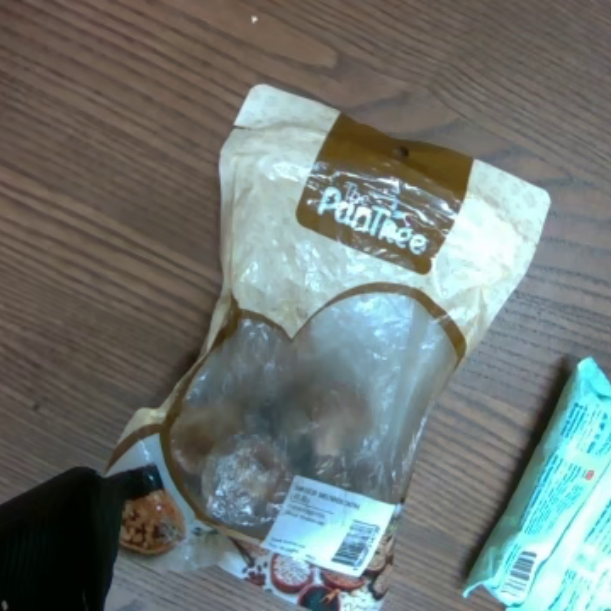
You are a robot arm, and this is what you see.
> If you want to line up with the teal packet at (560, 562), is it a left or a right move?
Going by the photo, right.
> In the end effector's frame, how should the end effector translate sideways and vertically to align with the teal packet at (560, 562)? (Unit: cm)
Shift 9 centimeters right and 15 centimeters down.
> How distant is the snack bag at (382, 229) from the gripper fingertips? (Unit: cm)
It measures 17 centimeters.
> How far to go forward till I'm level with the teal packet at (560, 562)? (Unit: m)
0.11 meters ahead.
